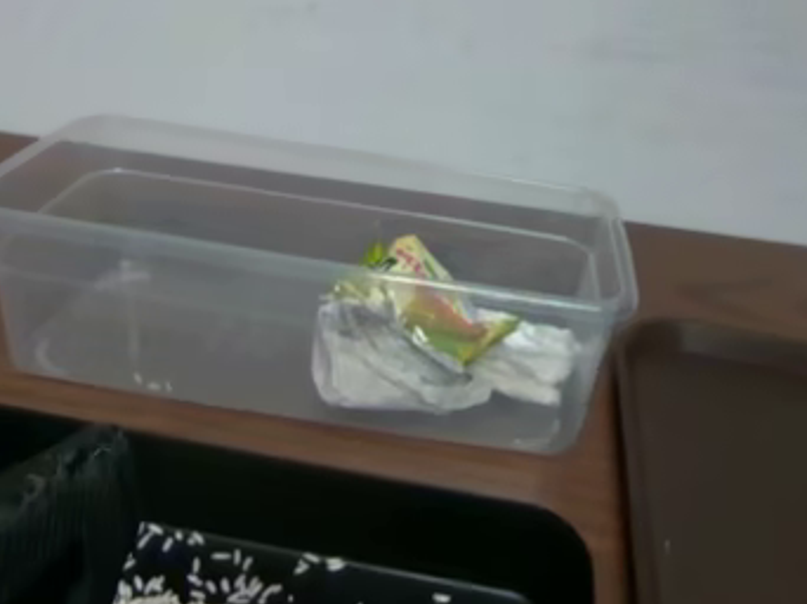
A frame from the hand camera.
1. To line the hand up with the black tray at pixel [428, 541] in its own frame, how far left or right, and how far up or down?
Left: 2cm, down: 19cm.
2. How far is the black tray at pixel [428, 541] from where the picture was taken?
Approximately 31cm.
